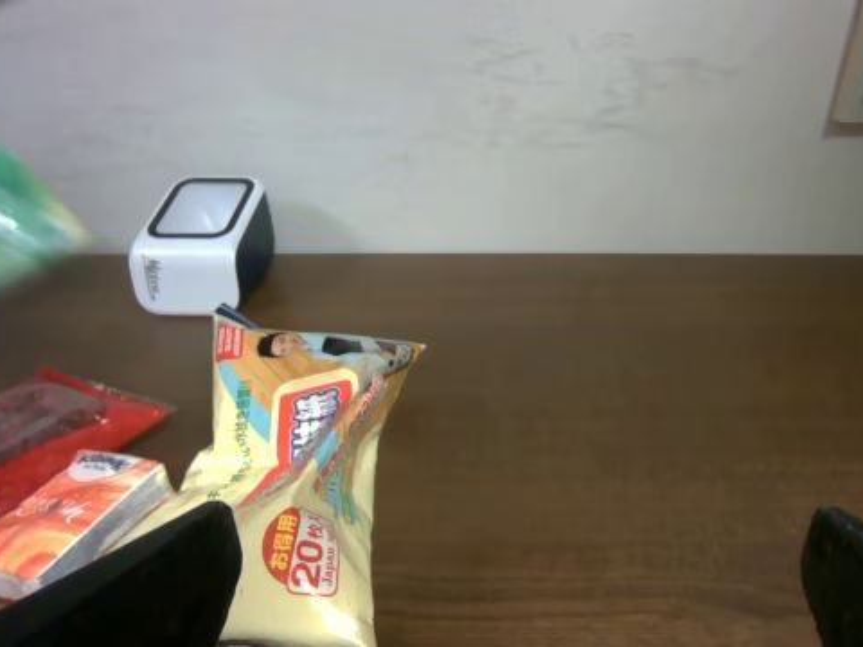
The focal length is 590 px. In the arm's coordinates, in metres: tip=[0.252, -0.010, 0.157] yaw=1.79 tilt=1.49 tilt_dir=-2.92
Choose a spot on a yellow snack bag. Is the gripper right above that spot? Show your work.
Yellow snack bag: pixel (304, 389)
Where the gripper would land: below the image
Gap right in the image ≈ -0.124 m
Gap up in the image ≈ 0.206 m
Image right, in the arm's axes = (cos(yaw), sin(yaw)) = (cos(1.79), sin(1.79)) = (-0.217, 0.976)
Image up, in the arm's axes = (-sin(yaw), cos(yaw)) = (-0.976, -0.217)
Move = gap right × image right + gap up × image up = -0.124 × (-0.217, 0.976) + 0.206 × (-0.976, -0.217) = (-0.174, -0.166) m
New position = tip + move = (0.252, -0.010) + (-0.174, -0.166) = (0.078, -0.176) m
Distance to move = √((-0.174)² + (-0.166)²) = 0.240 m
Lined up (within 0.02 m)? 0.240 ≥ 0.02, so no
